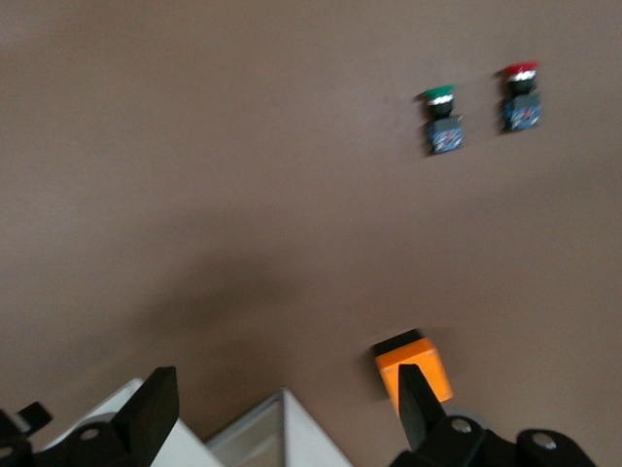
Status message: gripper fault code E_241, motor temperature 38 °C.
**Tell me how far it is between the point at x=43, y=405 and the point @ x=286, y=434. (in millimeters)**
369 mm.

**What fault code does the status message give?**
The fault code is E_241.

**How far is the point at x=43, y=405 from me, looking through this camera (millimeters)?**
538 mm.

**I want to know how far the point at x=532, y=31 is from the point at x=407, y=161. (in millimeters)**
222 mm.

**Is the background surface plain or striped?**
Plain

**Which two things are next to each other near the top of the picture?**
The green-topped button-like thing is next to the red-topped one.

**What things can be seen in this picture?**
There are two small button-like things with green and red tops, an orange and black block, an angular white object and black gripper parts on a brown surface.

